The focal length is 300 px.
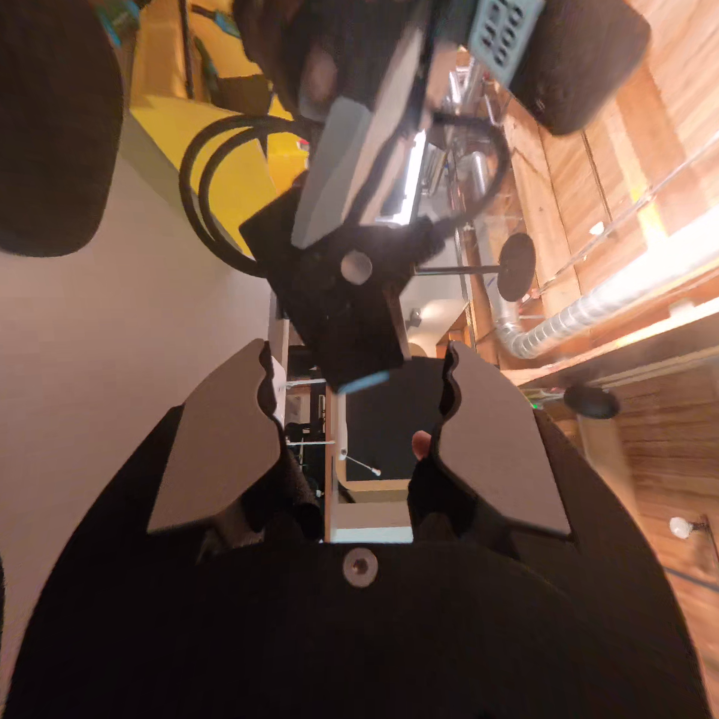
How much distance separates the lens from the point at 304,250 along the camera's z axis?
5.28 inches

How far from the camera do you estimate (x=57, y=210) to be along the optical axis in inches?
6.82

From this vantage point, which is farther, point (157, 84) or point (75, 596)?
point (157, 84)

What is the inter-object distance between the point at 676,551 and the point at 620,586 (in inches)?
148.58

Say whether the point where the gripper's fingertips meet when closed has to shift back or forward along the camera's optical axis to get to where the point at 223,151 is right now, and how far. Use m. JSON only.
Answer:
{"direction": "forward", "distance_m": 0.050}

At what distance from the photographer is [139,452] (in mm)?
74

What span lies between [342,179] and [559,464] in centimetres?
12.2

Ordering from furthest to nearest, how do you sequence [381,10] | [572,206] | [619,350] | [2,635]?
[572,206] → [619,350] → [2,635] → [381,10]

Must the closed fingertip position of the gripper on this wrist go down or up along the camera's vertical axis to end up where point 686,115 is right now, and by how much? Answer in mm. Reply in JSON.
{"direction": "up", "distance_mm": 1821}

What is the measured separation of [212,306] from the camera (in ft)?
1.300

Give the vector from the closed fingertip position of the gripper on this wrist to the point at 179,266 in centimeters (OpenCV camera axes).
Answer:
(-19.3, -9.2, 18.0)

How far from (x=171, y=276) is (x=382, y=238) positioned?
0.874 feet

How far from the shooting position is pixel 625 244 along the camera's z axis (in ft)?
9.189

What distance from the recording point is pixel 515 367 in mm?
4236

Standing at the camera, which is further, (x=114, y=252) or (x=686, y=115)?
(x=686, y=115)

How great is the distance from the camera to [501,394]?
0.310ft

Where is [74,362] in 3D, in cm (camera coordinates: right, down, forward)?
(-18.9, 0.2, 20.0)

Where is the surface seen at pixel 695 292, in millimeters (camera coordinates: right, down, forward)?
(2283, -457, 2049)

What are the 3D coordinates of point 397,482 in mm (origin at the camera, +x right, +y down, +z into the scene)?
(82, 264, 645)

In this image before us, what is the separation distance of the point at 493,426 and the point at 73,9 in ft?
1.083

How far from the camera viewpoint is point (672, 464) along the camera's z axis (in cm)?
245.5

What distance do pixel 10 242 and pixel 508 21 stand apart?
0.270m

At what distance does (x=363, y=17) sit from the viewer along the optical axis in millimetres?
107

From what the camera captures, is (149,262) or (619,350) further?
(619,350)

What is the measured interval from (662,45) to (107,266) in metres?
4.207

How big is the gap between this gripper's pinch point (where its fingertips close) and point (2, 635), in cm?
23.9

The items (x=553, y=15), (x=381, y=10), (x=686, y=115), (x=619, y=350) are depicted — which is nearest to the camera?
(x=381, y=10)
